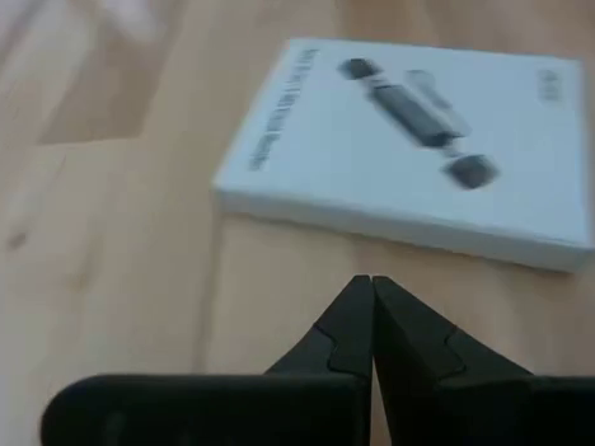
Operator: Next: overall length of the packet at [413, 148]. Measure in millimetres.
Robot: 115
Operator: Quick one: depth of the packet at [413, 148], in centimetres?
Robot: 13.3
